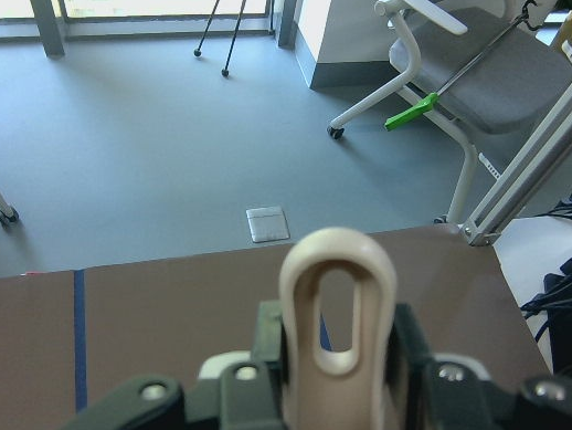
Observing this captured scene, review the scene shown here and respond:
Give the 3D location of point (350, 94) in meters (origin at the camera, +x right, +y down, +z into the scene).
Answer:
(0.253, -0.472, 2.000)

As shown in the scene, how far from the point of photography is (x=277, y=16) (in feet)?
6.87

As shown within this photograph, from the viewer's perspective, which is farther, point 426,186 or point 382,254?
point 426,186

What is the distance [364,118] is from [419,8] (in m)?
0.66

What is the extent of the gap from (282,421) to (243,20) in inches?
88.42

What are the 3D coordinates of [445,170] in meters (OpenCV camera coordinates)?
(0.568, -0.157, 1.809)

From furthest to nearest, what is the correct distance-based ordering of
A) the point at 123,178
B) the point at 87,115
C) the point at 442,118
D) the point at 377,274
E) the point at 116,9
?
the point at 116,9 → the point at 87,115 → the point at 123,178 → the point at 442,118 → the point at 377,274

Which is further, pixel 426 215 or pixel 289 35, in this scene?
pixel 289 35

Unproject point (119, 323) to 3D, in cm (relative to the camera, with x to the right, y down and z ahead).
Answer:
(-16.1, 10.5, 49.7)

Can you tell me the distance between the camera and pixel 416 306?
547 mm

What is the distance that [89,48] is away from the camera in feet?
6.37

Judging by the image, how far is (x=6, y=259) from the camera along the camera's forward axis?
134.6cm

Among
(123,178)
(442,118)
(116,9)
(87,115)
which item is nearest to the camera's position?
(442,118)

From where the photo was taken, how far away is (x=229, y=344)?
50.0 centimetres

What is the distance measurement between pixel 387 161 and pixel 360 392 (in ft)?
5.56

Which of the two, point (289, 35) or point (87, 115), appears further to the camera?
point (289, 35)

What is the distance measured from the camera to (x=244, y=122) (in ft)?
5.94

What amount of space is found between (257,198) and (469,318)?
1105mm

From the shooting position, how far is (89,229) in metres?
1.44

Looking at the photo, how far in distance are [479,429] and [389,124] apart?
1264 millimetres

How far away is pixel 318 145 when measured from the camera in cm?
179.3

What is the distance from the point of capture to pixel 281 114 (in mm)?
1869

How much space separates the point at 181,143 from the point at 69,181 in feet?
1.22
